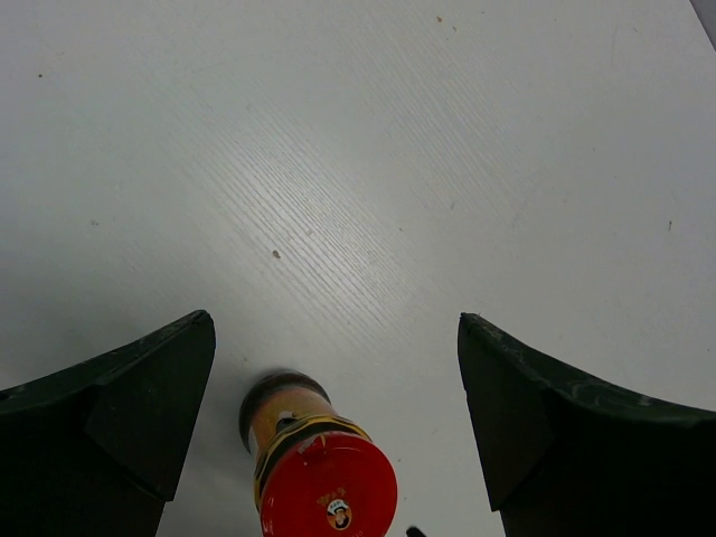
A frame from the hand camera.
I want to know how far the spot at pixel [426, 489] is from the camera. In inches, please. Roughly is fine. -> about 15 in
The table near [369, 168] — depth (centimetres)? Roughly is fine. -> about 34 cm
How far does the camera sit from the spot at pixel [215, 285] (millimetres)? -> about 307 mm
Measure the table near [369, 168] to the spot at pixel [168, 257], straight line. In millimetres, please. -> about 162 mm
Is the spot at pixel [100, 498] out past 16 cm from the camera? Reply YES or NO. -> NO
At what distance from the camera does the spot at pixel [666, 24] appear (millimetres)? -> about 432 mm
